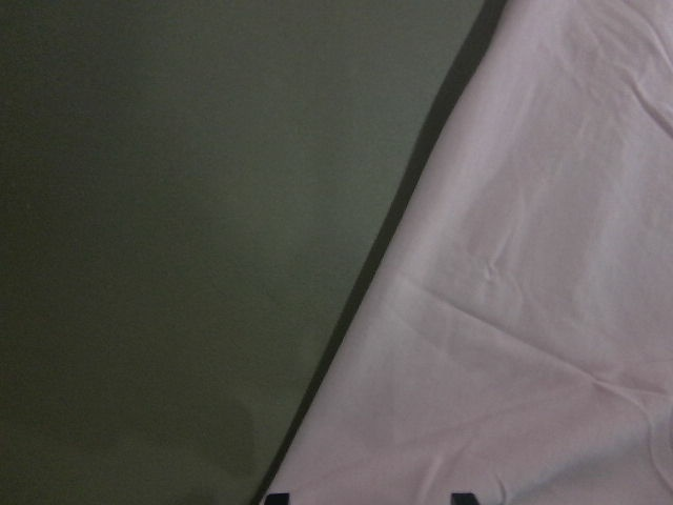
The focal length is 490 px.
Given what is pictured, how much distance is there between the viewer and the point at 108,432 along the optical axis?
0.550ft

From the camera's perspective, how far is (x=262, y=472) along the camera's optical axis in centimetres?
17.9

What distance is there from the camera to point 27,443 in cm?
16.2

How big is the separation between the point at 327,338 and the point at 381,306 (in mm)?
25

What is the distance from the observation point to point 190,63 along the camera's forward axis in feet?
0.593

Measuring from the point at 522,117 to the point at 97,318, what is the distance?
0.187m

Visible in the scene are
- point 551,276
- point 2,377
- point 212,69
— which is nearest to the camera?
point 2,377

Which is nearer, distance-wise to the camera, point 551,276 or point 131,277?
point 131,277

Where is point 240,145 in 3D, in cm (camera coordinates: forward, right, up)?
(18.3, -3.6, 4.1)

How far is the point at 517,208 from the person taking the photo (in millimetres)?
209

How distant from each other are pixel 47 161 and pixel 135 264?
4.6 centimetres

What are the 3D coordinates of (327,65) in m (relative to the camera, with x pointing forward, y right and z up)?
(0.193, -0.004, 0.075)

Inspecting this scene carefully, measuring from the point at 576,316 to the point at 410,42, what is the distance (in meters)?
0.137

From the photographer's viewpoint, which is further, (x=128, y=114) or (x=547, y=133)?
(x=547, y=133)

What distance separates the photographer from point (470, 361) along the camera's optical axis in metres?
0.200

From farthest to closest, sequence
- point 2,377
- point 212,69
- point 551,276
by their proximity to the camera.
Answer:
point 551,276
point 212,69
point 2,377

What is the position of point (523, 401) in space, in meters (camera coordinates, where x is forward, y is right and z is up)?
(0.204, 0.078, -0.061)

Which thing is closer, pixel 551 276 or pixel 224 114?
pixel 224 114

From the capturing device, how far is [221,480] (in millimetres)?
175

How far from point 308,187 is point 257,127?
0.097 feet

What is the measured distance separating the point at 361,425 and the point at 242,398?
0.153 ft

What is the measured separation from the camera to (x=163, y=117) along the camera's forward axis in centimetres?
17.7

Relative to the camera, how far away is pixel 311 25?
192 millimetres
